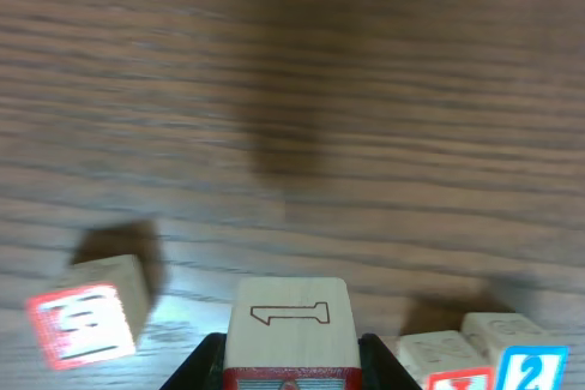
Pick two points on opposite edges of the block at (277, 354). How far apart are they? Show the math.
True size ≈ 2.8 cm
Endpoints: (225, 354), (359, 354)
Apparent size = 359 − 225 = 134 px
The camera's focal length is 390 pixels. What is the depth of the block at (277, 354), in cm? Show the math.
Depth = focal length × true size / apparent size = 390 × 2.8 / 134 = 8.1 cm
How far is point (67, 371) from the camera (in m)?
0.172
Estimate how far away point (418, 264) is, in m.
0.180
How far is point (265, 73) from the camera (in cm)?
15.3
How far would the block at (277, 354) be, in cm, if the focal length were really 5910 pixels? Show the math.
Depth = focal length × true size / apparent size = 5910 × 2.8 / 134 = 123.5 cm
